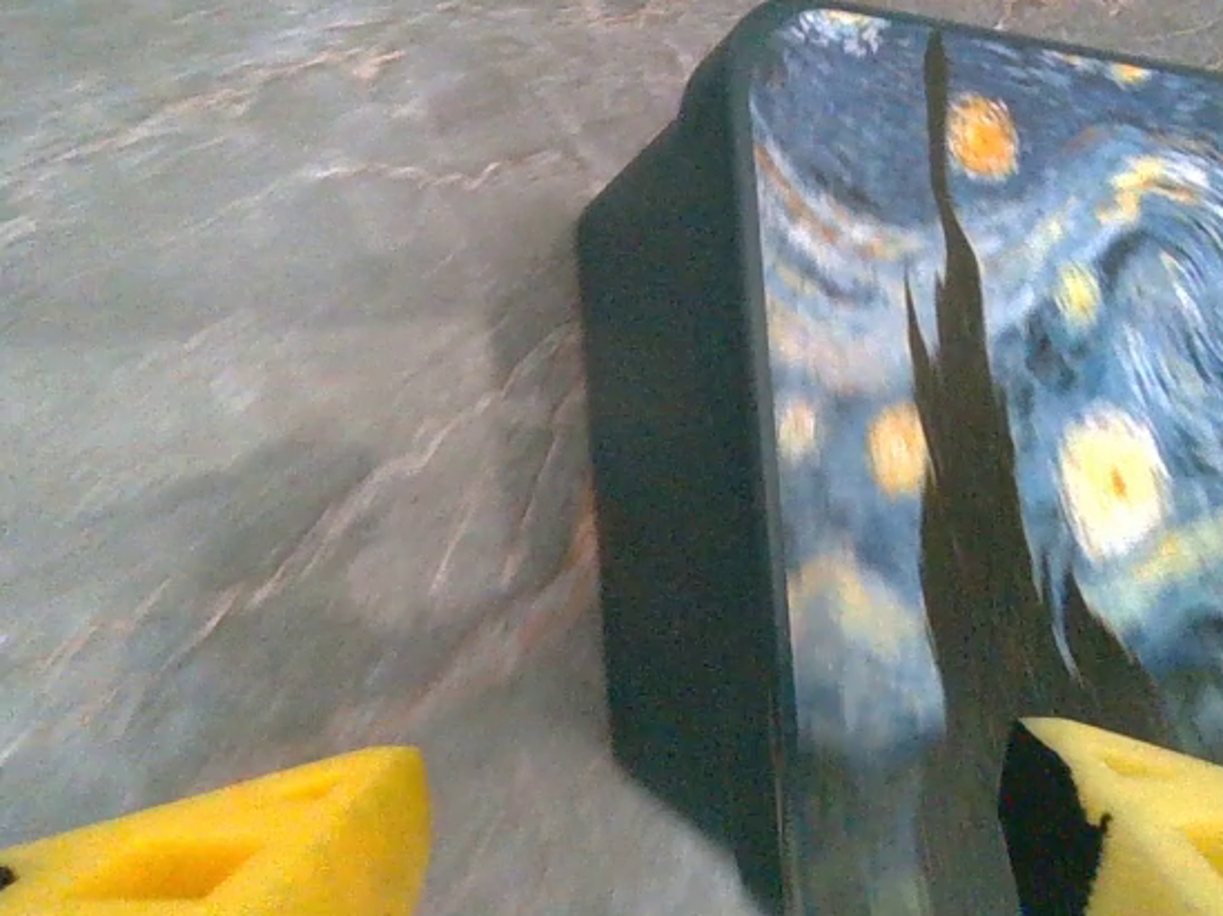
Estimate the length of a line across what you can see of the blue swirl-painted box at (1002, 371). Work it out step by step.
Physical size ~ 12.4 cm
Endpoints: (1002, 36), (1002, 914)
Apparent size = 914 - 36 = 878 px
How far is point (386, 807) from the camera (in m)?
0.084
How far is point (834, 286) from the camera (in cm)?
11.3
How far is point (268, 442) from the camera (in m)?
0.151
